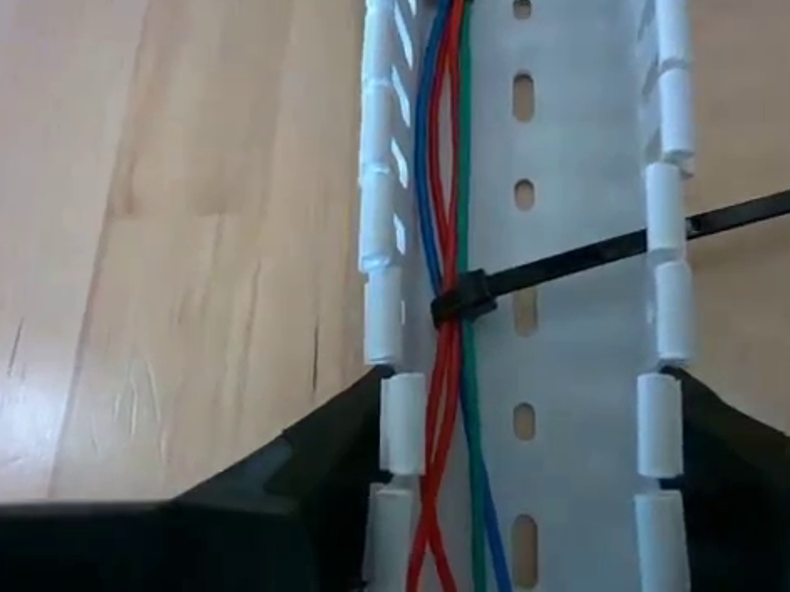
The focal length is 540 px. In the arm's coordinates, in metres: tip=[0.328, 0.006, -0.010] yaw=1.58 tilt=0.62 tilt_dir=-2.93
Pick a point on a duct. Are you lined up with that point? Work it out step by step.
Duct: at (573, 308)
Spot straight below the gripper: (519, 391)
Gap right in the picture ≈ 0.011 m
Gap up in the picture ≈ 0.017 m
Picture right, in the arm's axes = (cos(yaw), sin(yaw)) = (cos(1.58), sin(1.58)) = (-0.009, 1.000)
Picture up, in the arm's axes = (-sin(yaw), cos(yaw)) = (-1.000, -0.009)
Move = gap right × picture right + gap up × picture up = 0.011 × (-0.009, 1.000) + 0.017 × (-1.000, -0.009) = (-0.017, 0.011) m
Target = tip + move = (0.328, 0.006) + (-0.017, 0.011) = (0.311, 0.017) m
Distance to move = √((-0.017)² + 0.011²) = 0.02025 m
Lined up (within 0.02 m)? 0.02025 ≥ 0.02, so no
